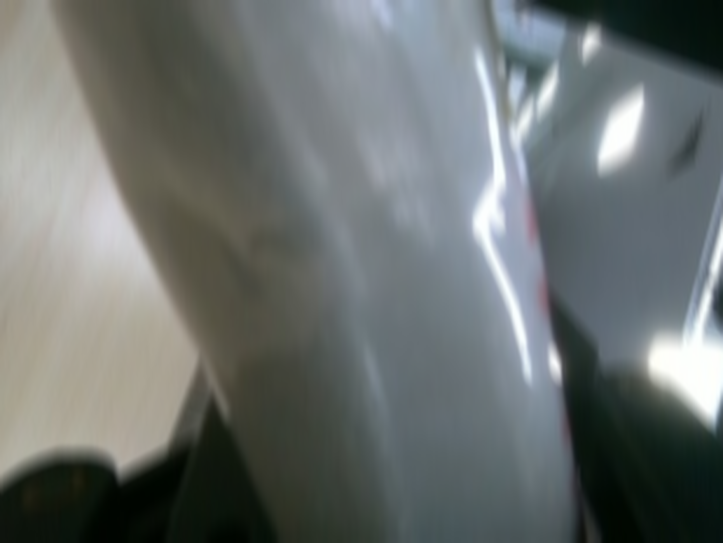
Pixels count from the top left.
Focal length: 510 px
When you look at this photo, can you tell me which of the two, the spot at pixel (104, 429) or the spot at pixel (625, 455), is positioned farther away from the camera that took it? My answer is the spot at pixel (104, 429).
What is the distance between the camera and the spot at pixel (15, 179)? The camera is 0.221 m from the spot at pixel (15, 179).
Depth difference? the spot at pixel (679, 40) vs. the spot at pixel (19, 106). The spot at pixel (679, 40) sits 0.173 m further back.
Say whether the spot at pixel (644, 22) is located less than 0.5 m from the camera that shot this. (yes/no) yes
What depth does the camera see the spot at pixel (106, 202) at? It's 0.298 m away.
